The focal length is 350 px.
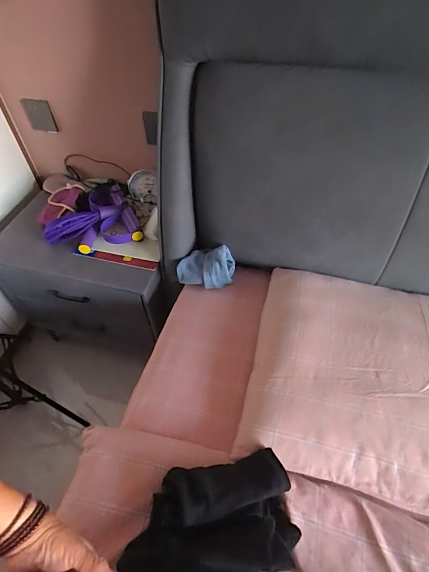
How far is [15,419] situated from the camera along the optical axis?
123.0 cm

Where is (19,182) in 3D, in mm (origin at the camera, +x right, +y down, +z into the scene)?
(-770, -411, 1386)

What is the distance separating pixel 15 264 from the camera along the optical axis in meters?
0.975

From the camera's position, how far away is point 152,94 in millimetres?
937

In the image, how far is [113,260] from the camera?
38.44 inches

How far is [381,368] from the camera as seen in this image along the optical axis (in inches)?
25.26

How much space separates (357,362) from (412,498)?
8.76 inches

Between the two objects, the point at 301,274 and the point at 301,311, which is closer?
the point at 301,311

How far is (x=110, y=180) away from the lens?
1193 millimetres

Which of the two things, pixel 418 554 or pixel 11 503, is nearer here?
pixel 11 503

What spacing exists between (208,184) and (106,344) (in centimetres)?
74.9

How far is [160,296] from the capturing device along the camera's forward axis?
97.5 centimetres

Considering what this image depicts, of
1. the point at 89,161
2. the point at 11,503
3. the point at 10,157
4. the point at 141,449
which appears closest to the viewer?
the point at 11,503

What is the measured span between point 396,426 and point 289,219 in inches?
17.45

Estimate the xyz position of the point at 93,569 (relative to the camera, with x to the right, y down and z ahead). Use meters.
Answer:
(-0.126, 0.296, 0.366)

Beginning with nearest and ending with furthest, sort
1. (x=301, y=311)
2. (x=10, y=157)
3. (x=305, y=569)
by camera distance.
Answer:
1. (x=305, y=569)
2. (x=301, y=311)
3. (x=10, y=157)

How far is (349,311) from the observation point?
0.725m

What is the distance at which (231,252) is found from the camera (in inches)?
34.25

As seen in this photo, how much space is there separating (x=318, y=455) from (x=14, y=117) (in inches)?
53.68

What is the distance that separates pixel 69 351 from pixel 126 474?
34.57 inches

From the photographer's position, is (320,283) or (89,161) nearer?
(320,283)

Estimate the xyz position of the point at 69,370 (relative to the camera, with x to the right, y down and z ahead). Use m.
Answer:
(-0.559, 0.325, 1.352)

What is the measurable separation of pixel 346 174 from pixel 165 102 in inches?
16.91
